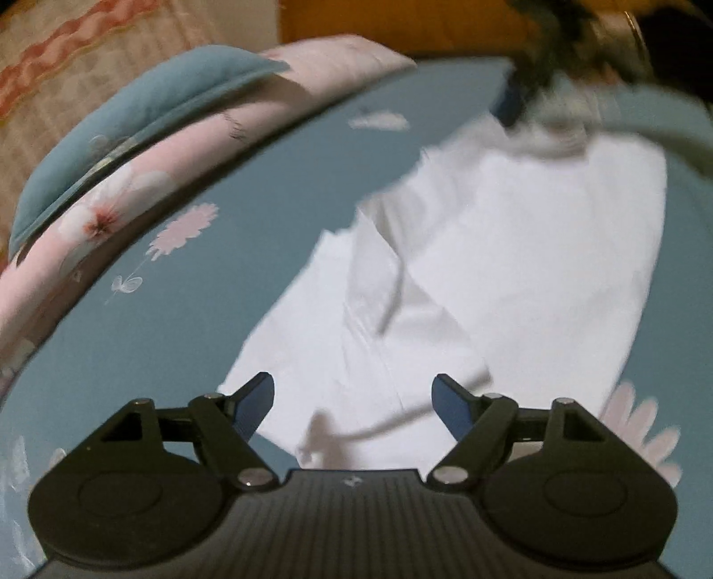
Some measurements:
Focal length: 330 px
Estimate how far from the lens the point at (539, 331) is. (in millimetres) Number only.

195

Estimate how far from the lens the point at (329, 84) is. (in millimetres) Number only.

675

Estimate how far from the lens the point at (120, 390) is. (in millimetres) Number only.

288

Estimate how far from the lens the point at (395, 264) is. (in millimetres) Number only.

272

